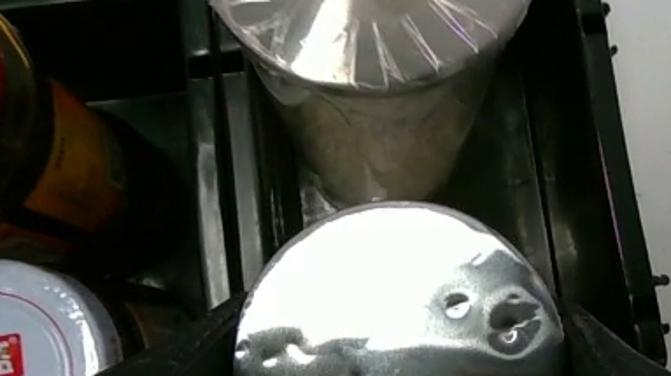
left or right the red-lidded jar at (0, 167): Left.
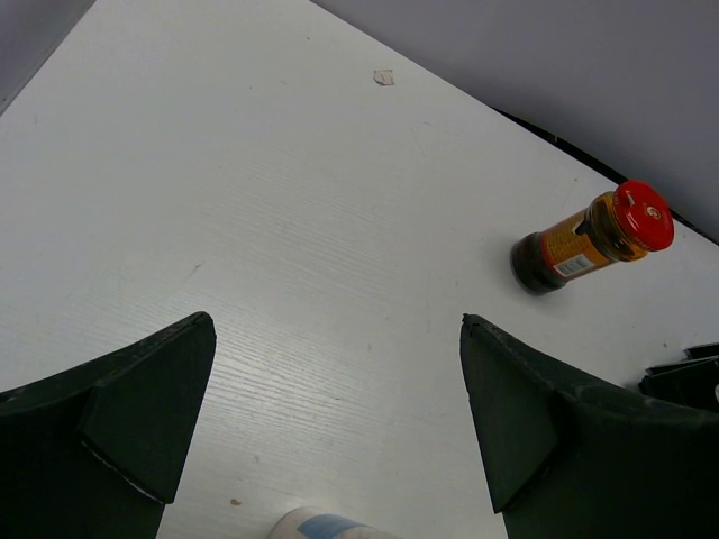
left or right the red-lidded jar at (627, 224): Right.
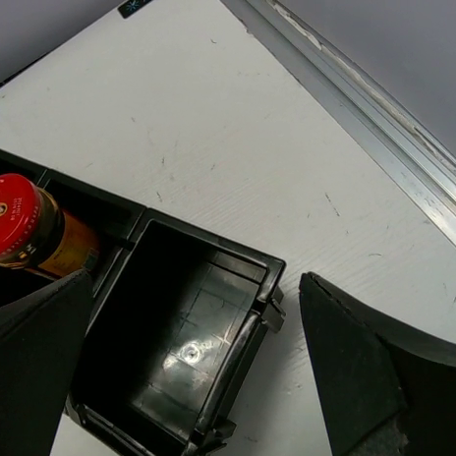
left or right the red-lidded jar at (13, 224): Left.
